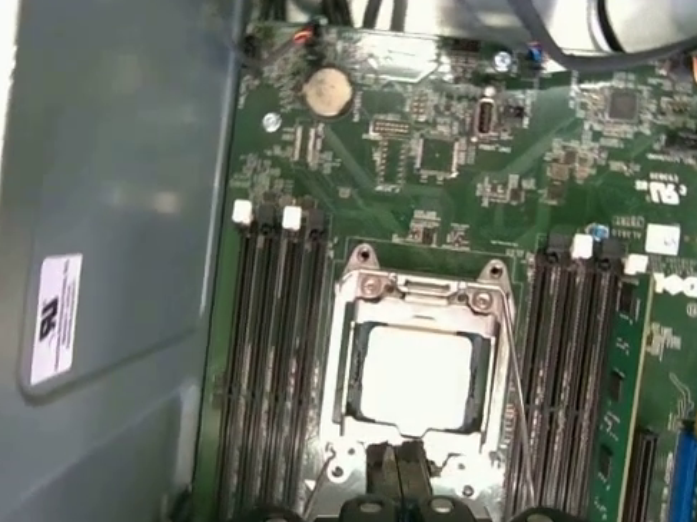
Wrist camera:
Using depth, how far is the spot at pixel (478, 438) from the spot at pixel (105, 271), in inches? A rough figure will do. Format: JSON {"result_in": 6}
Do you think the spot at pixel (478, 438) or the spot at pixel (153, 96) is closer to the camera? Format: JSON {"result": "spot at pixel (153, 96)"}
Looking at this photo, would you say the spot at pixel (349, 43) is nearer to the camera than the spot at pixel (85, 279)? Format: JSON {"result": false}
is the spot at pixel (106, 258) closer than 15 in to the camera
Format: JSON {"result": true}
